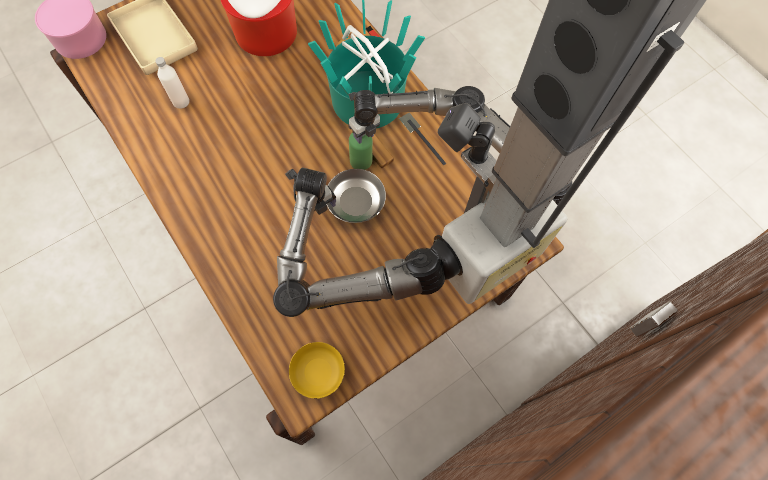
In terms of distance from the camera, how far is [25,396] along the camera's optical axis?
2542mm

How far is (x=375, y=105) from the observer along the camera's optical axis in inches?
71.50

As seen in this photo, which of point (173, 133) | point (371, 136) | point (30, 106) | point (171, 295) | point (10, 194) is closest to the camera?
point (371, 136)

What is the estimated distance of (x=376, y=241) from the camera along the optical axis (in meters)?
2.076

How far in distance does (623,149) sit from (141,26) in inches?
95.96

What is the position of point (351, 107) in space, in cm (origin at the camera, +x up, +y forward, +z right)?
(48.9, 212.0, -12.0)

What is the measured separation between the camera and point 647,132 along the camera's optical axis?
3.126m

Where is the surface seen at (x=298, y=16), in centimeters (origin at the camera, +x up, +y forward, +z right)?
(96.1, 246.7, -36.8)

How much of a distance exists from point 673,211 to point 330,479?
6.999 ft

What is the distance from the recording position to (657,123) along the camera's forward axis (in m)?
3.149

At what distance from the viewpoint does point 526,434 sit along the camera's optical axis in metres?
1.291

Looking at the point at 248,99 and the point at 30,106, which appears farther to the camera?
the point at 30,106

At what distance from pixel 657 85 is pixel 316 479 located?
275.6 centimetres

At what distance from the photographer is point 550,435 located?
3.369 feet

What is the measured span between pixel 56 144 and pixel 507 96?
2.443m

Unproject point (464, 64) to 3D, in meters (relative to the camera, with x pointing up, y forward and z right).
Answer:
(1.003, 3.278, 0.460)

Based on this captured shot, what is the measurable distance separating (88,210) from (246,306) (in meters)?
1.417

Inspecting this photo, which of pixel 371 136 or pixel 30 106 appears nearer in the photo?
pixel 371 136

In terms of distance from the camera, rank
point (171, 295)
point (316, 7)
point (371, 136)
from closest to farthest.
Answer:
point (371, 136) < point (316, 7) < point (171, 295)

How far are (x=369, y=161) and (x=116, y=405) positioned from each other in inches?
61.90

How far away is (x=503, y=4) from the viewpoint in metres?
3.454

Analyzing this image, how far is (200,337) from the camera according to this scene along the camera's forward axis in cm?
265.6

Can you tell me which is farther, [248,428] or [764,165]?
[764,165]
